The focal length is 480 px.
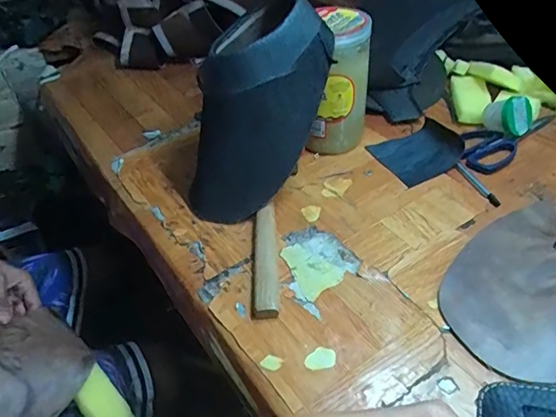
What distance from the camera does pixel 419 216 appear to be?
56.0cm

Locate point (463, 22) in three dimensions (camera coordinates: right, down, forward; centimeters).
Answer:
(30.0, -30.0, 77.7)

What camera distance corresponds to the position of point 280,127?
20.92 inches

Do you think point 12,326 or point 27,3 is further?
point 27,3

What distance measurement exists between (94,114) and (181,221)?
443 mm

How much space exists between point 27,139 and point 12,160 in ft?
0.211

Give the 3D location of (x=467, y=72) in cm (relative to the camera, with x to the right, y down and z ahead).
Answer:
(30.3, -21.8, 76.9)

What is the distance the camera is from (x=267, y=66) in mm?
517

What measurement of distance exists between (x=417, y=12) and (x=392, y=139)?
29.4 cm

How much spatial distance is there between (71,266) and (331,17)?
62.6 cm

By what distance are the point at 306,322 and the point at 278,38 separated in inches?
11.75

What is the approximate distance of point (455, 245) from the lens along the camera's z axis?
52.3cm

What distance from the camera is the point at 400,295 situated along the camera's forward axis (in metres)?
0.475

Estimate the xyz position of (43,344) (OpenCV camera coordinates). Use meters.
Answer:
(-0.297, 0.172, 0.611)

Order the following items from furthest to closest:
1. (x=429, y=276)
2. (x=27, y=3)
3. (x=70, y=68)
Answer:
1. (x=27, y=3)
2. (x=70, y=68)
3. (x=429, y=276)

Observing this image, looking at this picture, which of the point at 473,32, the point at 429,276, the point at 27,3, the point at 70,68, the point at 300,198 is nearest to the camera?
the point at 429,276

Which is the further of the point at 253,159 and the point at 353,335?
the point at 253,159

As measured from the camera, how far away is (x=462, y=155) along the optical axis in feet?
2.061

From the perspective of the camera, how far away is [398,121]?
2.337 ft

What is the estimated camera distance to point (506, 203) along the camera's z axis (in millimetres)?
572

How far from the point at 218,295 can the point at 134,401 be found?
0.309 metres

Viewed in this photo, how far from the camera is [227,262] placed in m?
0.524

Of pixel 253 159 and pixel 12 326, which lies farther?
pixel 12 326
